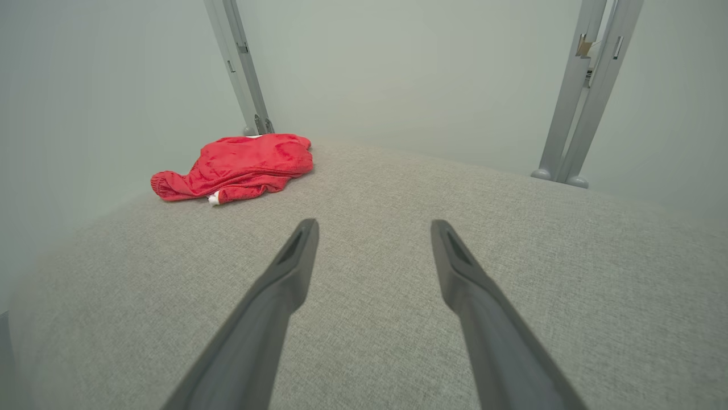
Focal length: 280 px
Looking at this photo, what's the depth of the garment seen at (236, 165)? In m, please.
Close to 0.40 m.

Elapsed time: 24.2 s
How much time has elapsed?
The elapsed time is 24.2 s.

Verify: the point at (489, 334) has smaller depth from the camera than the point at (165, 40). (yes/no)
yes

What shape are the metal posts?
Long and straight.

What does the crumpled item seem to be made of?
It seems to be made of fabric.

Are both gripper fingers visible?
Yes, both are.

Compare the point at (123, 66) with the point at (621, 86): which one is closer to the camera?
The point at (621, 86) sits closer.

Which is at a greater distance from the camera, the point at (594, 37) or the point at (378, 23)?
My answer is the point at (378, 23).

